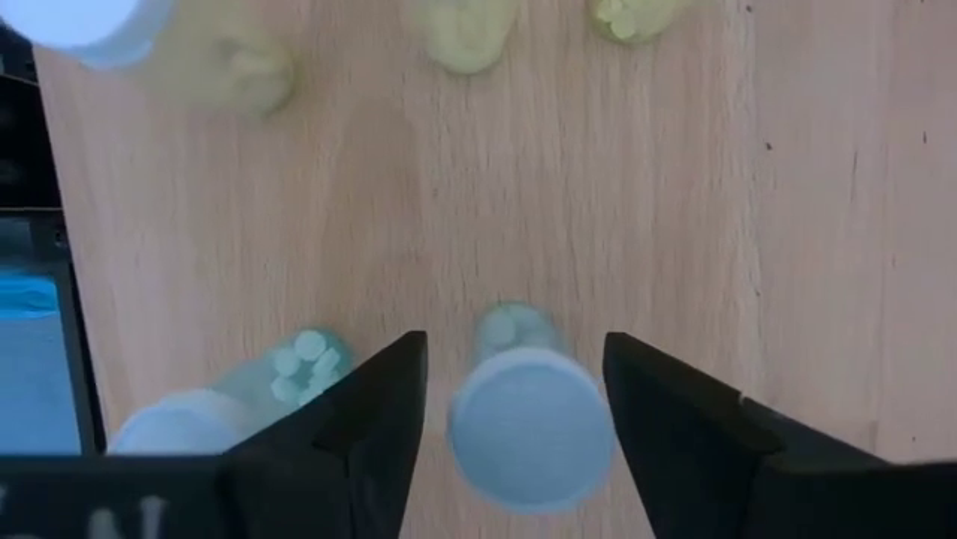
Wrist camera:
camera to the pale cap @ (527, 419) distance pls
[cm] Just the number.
8

